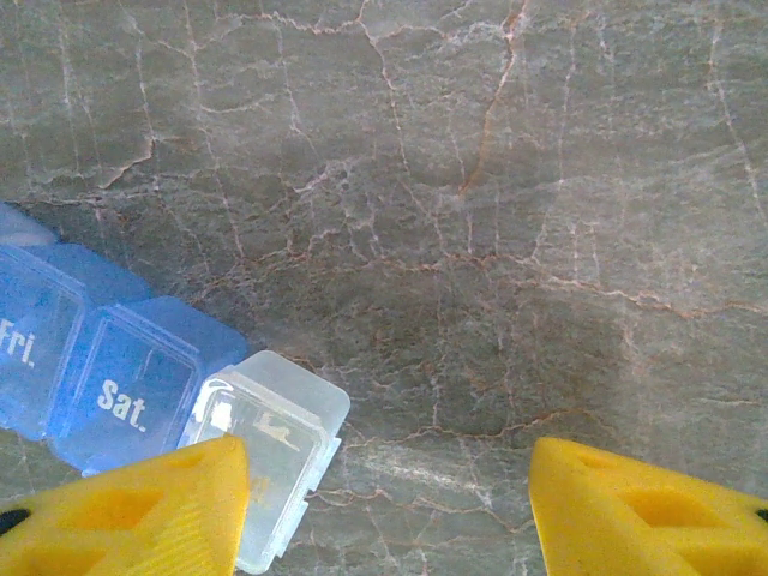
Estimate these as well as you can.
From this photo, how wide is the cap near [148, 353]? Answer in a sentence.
I'd put it at 1.1 in.
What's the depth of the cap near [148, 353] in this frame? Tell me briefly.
Depth: 3.8 in.
